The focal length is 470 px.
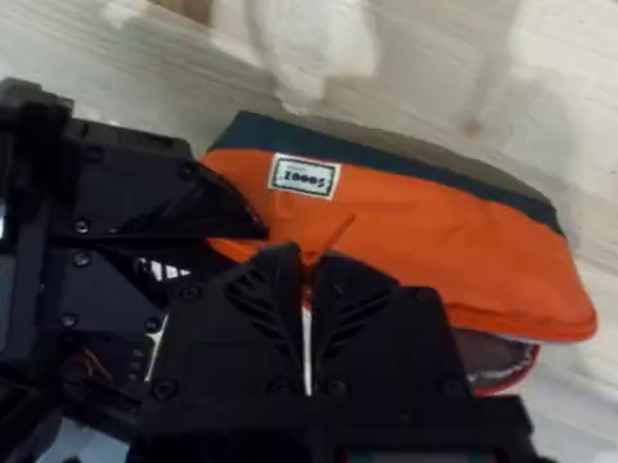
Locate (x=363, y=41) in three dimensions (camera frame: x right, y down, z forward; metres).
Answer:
(0.029, -0.102, 0.252)

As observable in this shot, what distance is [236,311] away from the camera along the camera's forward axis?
0.521ft

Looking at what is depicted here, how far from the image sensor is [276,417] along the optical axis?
110 mm

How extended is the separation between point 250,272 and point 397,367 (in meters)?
0.068

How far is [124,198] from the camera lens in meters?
0.188

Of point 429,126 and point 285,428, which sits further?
point 429,126

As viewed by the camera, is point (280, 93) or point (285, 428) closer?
point (285, 428)

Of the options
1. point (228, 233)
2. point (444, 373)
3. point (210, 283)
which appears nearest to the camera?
point (444, 373)

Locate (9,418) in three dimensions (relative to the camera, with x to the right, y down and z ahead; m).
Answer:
(-0.217, 0.136, 0.340)

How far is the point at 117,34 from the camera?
273 millimetres

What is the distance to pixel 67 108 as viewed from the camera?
0.619ft

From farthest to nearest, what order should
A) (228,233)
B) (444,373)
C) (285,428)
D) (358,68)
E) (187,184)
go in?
(358,68) → (228,233) → (187,184) → (444,373) → (285,428)

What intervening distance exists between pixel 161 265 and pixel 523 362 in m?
0.211

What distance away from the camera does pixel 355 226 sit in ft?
0.797

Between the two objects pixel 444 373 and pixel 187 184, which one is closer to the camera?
pixel 444 373

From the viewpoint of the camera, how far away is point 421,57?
251 millimetres

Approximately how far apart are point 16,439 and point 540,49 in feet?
1.389

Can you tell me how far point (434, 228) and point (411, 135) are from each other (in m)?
0.066

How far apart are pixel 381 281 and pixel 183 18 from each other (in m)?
0.190

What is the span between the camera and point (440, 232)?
24.2 centimetres

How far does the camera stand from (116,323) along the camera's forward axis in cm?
20.9

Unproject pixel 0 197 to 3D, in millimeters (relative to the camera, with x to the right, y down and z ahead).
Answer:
(-106, -12, 160)

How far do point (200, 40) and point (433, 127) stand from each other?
14.3 cm
